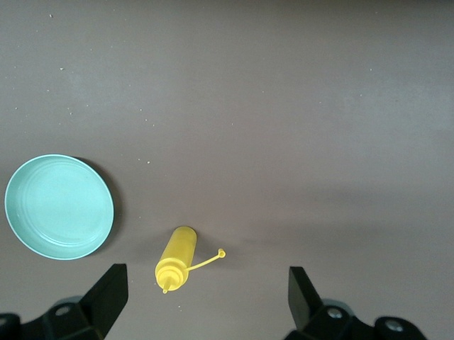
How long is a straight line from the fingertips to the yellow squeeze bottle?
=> The fingertips are 9.2 inches from the yellow squeeze bottle.
